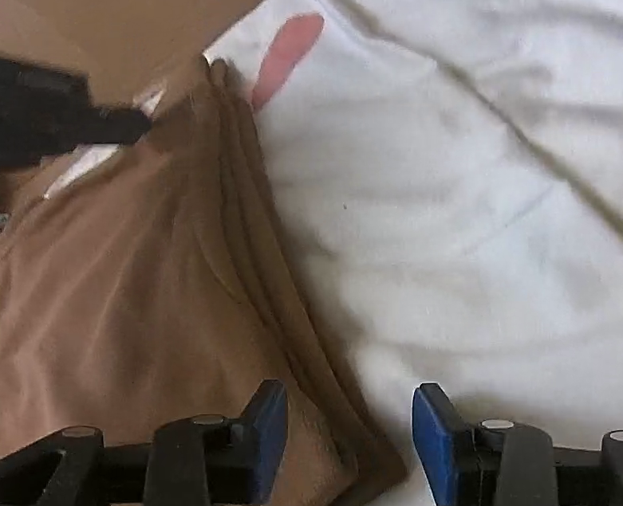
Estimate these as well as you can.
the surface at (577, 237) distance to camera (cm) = 16
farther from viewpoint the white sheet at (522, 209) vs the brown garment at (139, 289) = brown garment
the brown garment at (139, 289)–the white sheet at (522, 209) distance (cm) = 19
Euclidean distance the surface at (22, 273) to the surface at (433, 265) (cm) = 31
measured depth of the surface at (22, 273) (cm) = 38
